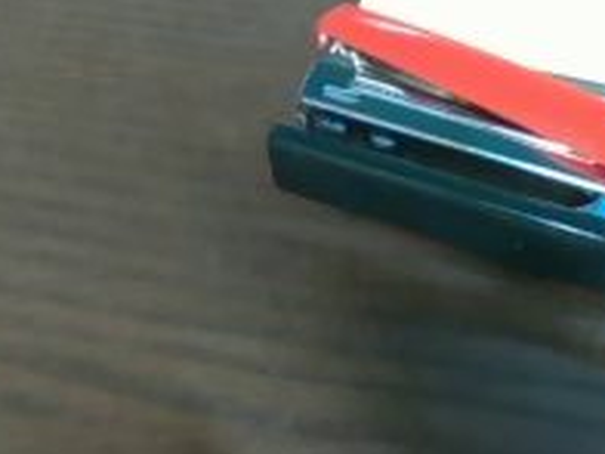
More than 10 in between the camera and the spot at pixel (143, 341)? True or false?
False
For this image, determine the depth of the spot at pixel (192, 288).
About 8.1 in
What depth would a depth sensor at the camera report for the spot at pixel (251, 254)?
About 8.2 in
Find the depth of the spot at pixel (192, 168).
About 8.6 in
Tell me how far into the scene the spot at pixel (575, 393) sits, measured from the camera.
About 7.4 in
